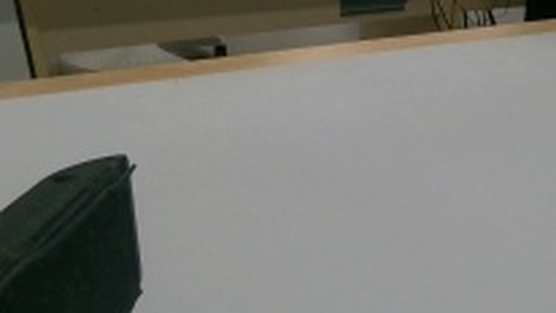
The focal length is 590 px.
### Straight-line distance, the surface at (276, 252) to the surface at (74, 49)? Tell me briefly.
Somewhere around 1334 mm.

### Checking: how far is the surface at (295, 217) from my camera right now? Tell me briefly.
Somewhere near 295 mm.

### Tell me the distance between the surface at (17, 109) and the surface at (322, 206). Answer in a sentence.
I'd say 238 mm.

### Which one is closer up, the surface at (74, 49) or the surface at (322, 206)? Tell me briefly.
The surface at (322, 206), I think.

